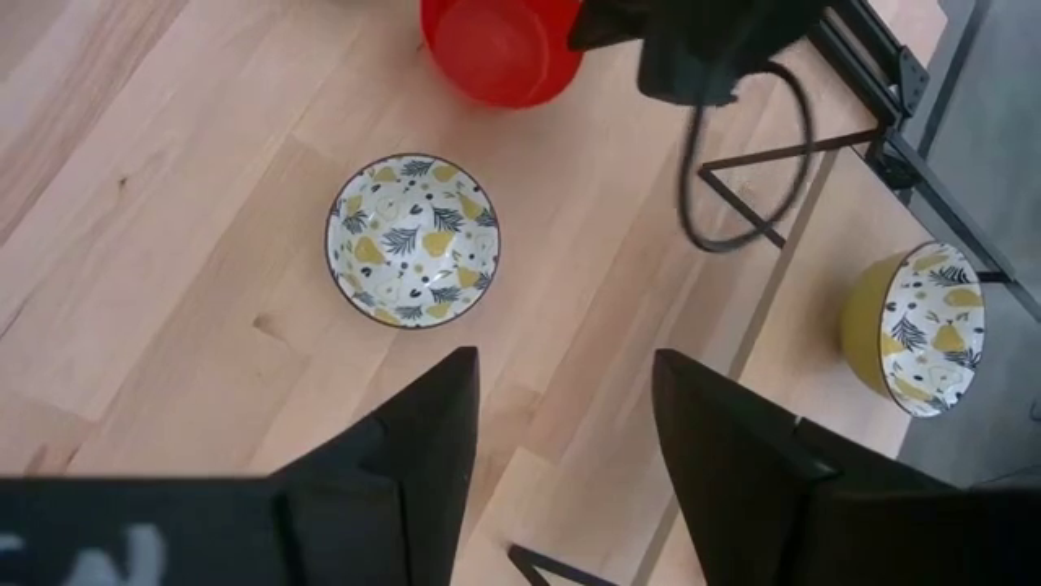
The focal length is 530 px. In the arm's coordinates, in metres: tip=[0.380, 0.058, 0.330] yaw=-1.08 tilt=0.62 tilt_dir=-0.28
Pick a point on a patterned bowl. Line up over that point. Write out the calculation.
Patterned bowl: at (413, 225)
Going straight down, the gripper lands at: (340, 344)
Offset right in the picture ≈ 0.049 m
Offset up in the picture ≈ 0.092 m
Picture right, in the arm's axes = (cos(yaw), sin(yaw)) = (cos(-1.08), sin(-1.08)) = (0.471, -0.882)
Picture up, in the arm's axes = (-sin(yaw), cos(yaw)) = (0.882, 0.471)
Move = offset right · picture right + offset up · picture up = 0.049 · (0.471, -0.882) + 0.092 · (0.882, 0.471) = (0.104, 0.000) m
Target = tip + move = (0.380, 0.058) + (0.104, 0.000) = (0.484, 0.058) m
Length of the move = √(0.104² + 0.000²) = 0.104 m
Lined up already (within 0.02 m)? 0.104 ≥ 0.02, so no
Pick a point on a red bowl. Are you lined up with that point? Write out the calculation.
Red bowl: at (496, 39)
Going straight down, the gripper lands at: (340, 344)
Offset right in the picture ≈ 0.102 m
Offset up in the picture ≈ 0.238 m
Picture right, in the arm's axes = (cos(yaw), sin(yaw)) = (cos(-1.08), sin(-1.08)) = (0.471, -0.882)
Picture up, in the arm's axes = (-sin(yaw), cos(yaw)) = (0.882, 0.471)
Move = offset right · picture right + offset up · picture up = 0.102 · (0.471, -0.882) + 0.238 · (0.882, 0.471) = (0.258, 0.022) m
Target = tip + move = (0.380, 0.058) + (0.258, 0.022) = (0.638, 0.080) m
Length of the move = √(0.258² + 0.022²) = 0.259 m
Lined up (within 0.02 m)? 0.259 ≥ 0.02, so no
